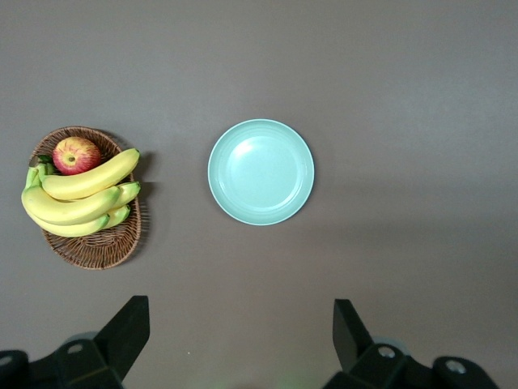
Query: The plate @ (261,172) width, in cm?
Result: Something like 20.0cm.
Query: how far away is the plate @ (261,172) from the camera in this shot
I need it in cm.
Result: It's about 60.7cm away.
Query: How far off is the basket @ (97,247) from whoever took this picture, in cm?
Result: About 63.6cm from the camera.
